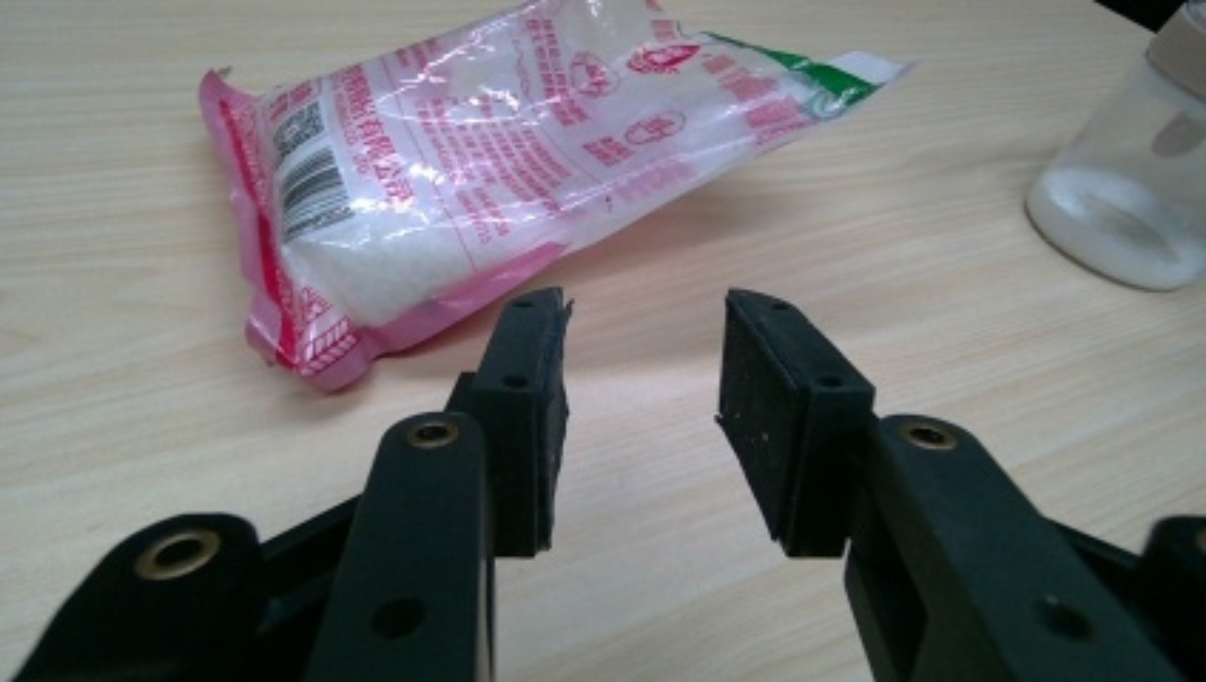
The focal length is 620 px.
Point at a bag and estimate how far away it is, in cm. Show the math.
Pixel: (527, 157)
Endpoints: (240, 237), (858, 104)
Apparent span = sqrt((858 - 240)^2 + (237 - 104)^2) = 632 px
Real span: about 19.6 cm
Depth = focal length * real span / apparent span = 620 * 19.6 / 632 = 19.2 cm
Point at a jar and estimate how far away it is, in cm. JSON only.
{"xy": [1130, 183], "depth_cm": 25.6}
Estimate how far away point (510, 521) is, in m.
0.084
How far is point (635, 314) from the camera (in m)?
0.219
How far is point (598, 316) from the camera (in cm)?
21.6
